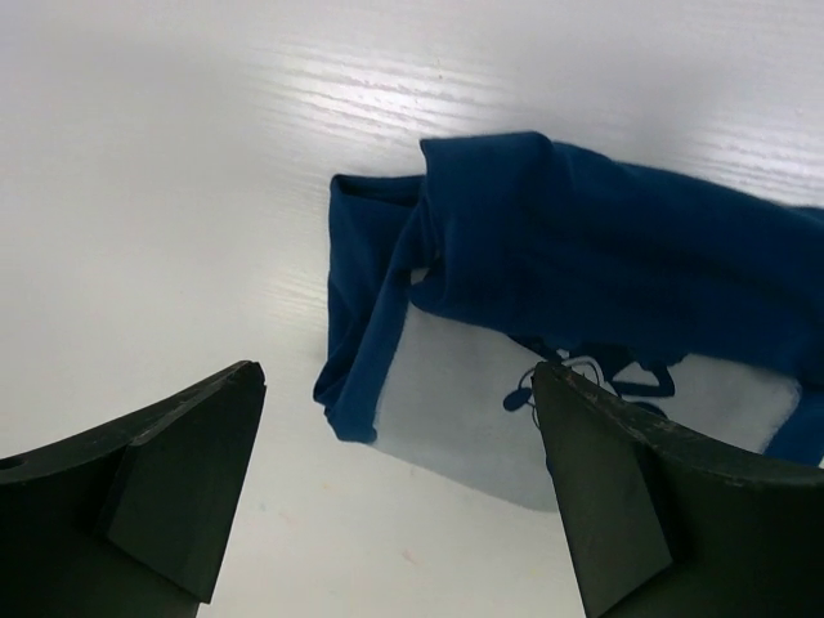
**The navy t-shirt seen at 605,258 on the left side of the tool? Answer in JSON.**
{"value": false}

**Tool tip moves 10cm along its heading. Still short of the navy t-shirt seen at 605,258 afterwards? Answer in JSON.**
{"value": false}

